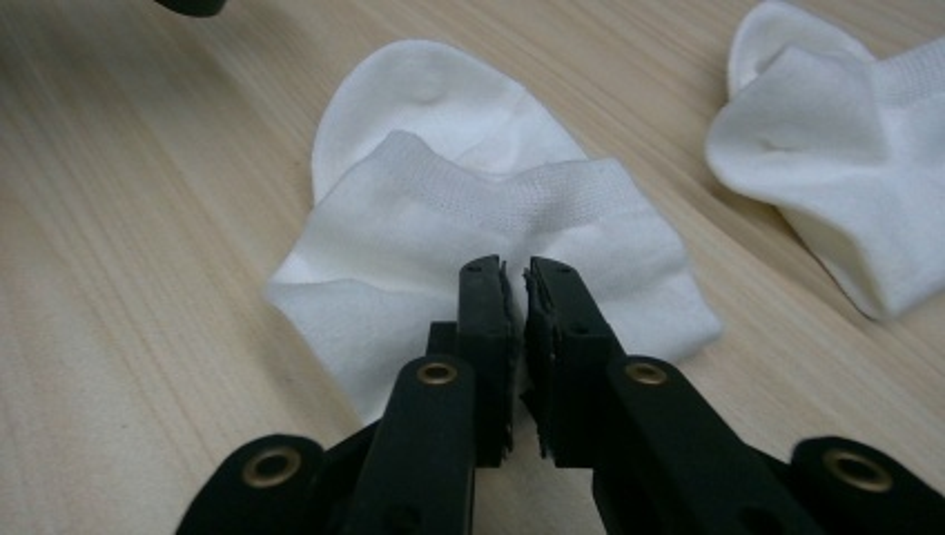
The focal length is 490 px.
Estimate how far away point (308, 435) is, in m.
0.10
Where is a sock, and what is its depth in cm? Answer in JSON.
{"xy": [417, 215], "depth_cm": 9.3}
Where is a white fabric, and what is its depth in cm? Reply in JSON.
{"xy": [825, 146], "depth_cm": 13.6}
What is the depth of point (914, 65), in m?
0.14
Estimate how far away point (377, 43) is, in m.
0.17
